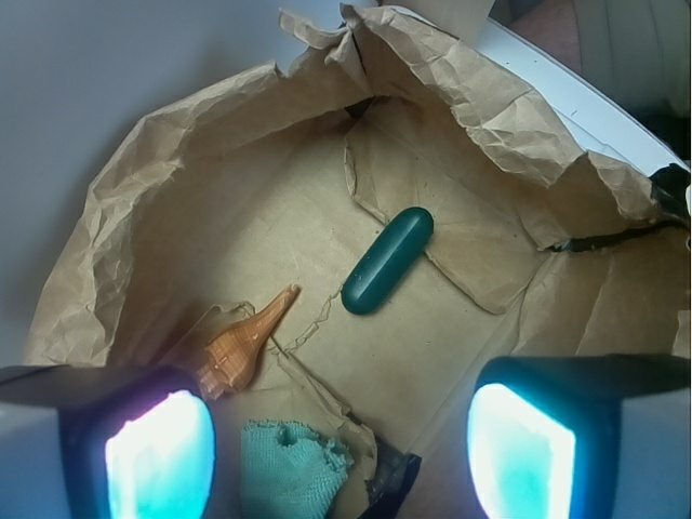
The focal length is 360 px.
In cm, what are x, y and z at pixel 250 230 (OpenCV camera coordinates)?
(-5.1, -2.2, 23.1)

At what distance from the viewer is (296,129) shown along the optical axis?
8.91 inches

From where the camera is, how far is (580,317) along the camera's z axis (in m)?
0.170

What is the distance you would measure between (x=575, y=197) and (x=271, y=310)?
0.169 meters

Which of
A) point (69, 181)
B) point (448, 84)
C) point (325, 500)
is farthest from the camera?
point (69, 181)

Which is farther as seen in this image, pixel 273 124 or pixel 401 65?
pixel 273 124

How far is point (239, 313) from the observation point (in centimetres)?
21.8

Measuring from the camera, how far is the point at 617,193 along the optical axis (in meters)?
0.121

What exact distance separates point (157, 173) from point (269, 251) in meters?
0.089

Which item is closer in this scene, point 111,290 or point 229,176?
point 111,290

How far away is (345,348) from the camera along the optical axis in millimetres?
221

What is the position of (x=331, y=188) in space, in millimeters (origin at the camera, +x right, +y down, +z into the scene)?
(2, -50, 234)

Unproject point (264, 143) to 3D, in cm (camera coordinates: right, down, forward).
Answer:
(-4.0, -7.5, 21.9)

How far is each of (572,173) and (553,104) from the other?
0.145 meters

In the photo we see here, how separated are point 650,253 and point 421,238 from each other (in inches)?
4.12

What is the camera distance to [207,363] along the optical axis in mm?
201

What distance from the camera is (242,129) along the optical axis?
180 mm

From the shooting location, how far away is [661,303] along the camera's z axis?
11.6 cm

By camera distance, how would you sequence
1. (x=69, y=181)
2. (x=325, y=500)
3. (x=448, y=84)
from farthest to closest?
1. (x=69, y=181)
2. (x=325, y=500)
3. (x=448, y=84)

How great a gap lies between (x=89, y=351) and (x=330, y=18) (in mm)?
262

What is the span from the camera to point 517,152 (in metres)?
0.139

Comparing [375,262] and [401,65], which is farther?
[375,262]

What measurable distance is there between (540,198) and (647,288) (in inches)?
3.58
